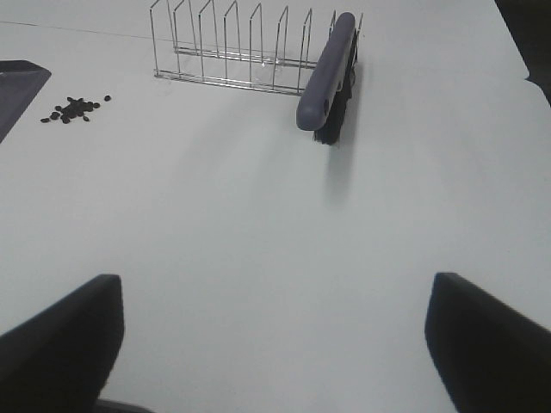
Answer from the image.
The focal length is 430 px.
Query: What is the depth value of the spot at pixel [416, 389]?
Result: About 35.0 centimeters
Query: please estimate depth for the brush @ [330, 73]
Result: About 45.9 centimeters
Query: Quick one: the spot at pixel [373, 379] nearer the lens than the spot at pixel [334, 117]? Write 1 for yes and 0 for no.
Result: 1
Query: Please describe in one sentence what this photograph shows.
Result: The photograph shows a pale tabletop bearing a wire rack, a dark-handled brush and a scattering of small dark pieces, with the dark fingers of a gripper visible at the lower edges.
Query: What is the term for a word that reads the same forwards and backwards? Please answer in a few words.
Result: A palindrome
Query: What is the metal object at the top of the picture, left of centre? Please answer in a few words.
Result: A wire rack
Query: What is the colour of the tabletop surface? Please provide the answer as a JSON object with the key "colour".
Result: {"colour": "white"}
Query: Using depth, how far is the brush @ [330, 73] from the spot at pixel [214, 305]?
Result: About 26.4 centimeters
